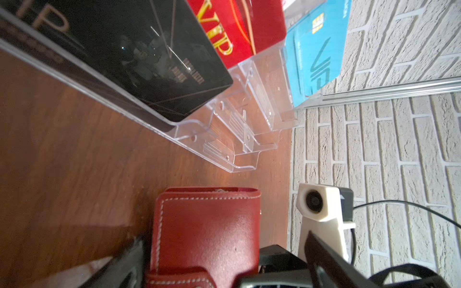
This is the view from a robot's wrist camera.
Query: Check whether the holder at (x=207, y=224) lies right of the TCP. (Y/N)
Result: N.
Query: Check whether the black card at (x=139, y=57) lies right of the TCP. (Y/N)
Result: N.
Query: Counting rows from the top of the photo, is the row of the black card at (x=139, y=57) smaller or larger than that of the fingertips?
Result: Smaller.
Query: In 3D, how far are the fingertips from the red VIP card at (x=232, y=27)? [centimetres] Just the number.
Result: 11.1
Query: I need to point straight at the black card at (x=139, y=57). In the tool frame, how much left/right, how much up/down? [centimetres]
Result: 3.5 left, then 9.0 up
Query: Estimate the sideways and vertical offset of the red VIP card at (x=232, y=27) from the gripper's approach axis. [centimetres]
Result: 0.4 right, then 10.3 up
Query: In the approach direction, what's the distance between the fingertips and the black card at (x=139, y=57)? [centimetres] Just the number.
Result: 1.6
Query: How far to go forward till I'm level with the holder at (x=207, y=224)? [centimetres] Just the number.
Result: 0.7
